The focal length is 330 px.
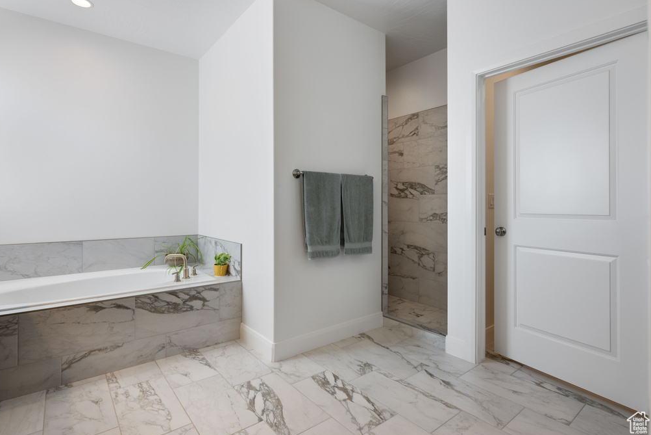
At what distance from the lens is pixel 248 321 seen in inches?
101

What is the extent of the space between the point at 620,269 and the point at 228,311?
245 cm

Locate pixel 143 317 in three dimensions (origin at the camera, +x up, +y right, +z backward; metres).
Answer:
(-0.67, -1.22, -2.21)

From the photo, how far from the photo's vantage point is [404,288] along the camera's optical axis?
3.63m

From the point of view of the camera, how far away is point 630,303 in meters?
1.64

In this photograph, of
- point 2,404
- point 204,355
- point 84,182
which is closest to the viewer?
point 2,404

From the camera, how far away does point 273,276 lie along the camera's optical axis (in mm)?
2230

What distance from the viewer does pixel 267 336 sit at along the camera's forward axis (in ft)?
7.62

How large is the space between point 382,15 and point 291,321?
2.41 meters

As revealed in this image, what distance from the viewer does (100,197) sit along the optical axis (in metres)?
2.91

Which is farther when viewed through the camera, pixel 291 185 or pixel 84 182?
pixel 84 182

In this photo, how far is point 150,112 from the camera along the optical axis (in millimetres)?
3135

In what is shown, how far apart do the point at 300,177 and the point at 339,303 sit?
1.03 m

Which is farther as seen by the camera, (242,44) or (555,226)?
(242,44)

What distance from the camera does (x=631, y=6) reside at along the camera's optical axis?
60.9 inches

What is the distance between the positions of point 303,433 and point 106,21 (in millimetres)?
3258

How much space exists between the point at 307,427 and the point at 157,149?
108 inches

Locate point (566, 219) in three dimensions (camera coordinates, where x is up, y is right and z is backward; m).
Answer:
(-0.01, 1.35, -1.88)

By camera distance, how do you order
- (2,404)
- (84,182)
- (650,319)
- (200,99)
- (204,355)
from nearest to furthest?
(650,319) < (2,404) < (204,355) < (84,182) < (200,99)

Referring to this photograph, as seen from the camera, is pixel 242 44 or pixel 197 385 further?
pixel 242 44

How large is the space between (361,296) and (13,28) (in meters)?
3.41

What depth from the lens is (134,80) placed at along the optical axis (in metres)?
3.05

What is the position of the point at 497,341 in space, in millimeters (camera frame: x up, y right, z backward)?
(-826, 1146, -2225)
